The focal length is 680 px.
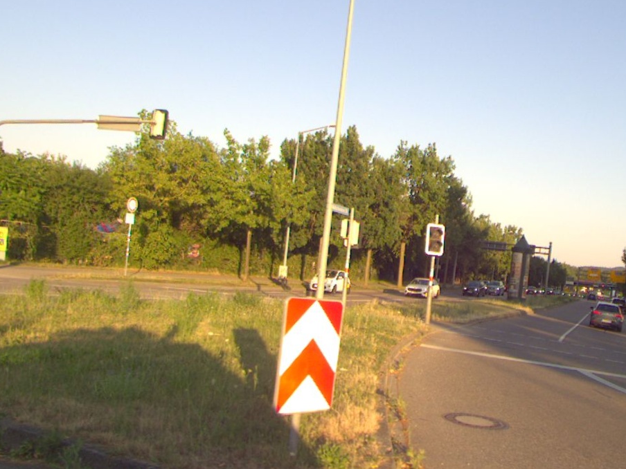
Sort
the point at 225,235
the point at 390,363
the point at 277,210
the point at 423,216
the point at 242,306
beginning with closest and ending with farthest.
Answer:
the point at 390,363
the point at 242,306
the point at 277,210
the point at 225,235
the point at 423,216

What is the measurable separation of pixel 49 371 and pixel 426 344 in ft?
35.2

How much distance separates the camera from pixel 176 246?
42607mm

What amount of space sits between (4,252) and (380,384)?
27.3 metres

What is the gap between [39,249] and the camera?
36.5 meters

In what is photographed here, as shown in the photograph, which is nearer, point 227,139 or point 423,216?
point 227,139

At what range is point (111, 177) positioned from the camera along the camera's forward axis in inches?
1551

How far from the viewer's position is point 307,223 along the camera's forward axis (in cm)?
4754

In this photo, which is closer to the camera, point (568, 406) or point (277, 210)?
point (568, 406)

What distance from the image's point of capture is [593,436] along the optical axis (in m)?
7.23

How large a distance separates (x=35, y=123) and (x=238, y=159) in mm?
14723

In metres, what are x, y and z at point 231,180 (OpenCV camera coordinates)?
(-4.46, -2.86, 40.33)

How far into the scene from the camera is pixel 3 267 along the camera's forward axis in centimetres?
3136

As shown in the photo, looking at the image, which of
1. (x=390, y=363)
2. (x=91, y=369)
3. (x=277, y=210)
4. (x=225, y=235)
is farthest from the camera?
(x=225, y=235)

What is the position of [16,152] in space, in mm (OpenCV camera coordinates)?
(-14794, -3889, 37993)

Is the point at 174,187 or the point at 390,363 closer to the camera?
the point at 390,363

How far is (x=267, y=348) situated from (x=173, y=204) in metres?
33.2

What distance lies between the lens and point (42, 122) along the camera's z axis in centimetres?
2602

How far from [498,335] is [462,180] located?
4480cm

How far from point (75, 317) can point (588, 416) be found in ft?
26.3

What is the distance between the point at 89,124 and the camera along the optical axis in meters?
25.2

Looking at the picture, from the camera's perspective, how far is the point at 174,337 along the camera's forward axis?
10178mm

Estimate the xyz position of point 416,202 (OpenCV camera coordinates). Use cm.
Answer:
(1029, -307, 6711)
